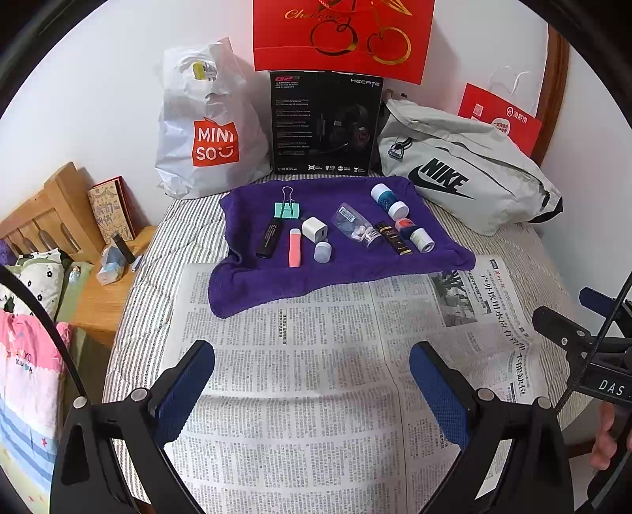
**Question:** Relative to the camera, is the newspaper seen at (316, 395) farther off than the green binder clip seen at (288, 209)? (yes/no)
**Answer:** no

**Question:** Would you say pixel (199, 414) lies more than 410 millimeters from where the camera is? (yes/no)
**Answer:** no

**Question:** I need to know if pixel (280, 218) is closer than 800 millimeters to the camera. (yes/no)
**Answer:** yes

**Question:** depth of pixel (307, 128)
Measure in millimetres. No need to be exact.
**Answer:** 416

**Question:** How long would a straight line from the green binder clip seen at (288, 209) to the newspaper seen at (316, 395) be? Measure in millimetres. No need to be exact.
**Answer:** 291

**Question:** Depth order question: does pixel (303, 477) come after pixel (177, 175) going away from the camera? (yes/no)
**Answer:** no

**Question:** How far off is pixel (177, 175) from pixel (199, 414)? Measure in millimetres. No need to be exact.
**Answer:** 422

